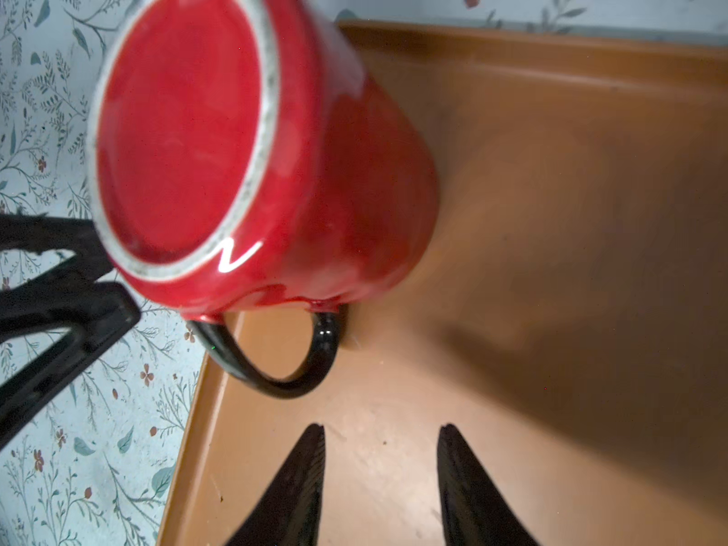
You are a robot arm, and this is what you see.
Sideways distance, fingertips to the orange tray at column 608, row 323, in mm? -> Right: 81 mm
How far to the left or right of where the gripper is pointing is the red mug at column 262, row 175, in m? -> Left: 0.022 m
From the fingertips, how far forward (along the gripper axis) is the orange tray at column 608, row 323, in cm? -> About 2.5 cm
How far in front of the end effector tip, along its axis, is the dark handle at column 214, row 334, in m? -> About 0.007 m
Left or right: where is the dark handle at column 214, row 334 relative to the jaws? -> Left
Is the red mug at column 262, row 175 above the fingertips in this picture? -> Yes
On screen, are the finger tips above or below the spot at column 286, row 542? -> Above
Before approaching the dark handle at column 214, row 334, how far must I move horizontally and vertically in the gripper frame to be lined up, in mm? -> Left: 46 mm; up: 33 mm
